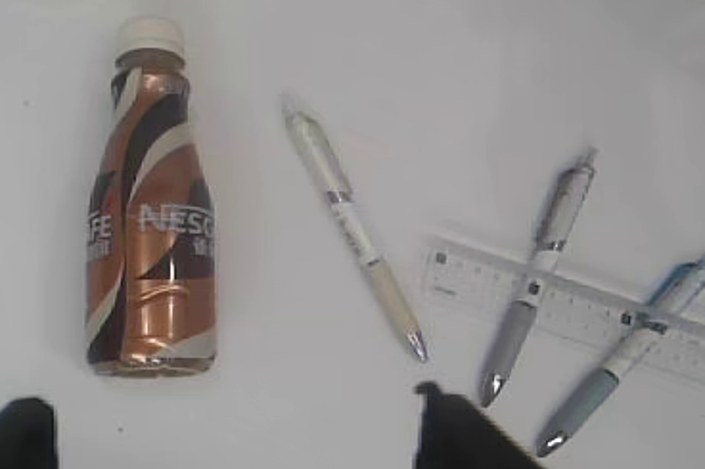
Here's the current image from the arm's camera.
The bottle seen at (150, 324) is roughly 2.1 inches across.
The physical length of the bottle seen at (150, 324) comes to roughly 6.5 inches.
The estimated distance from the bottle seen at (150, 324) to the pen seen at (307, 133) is 5.5 inches.
